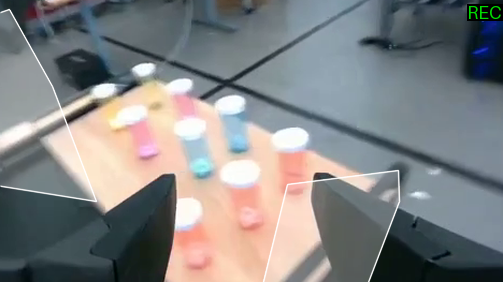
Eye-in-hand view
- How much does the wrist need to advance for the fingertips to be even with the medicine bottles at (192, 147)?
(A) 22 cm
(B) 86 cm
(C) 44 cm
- A
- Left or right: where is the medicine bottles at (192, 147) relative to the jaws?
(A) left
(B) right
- A
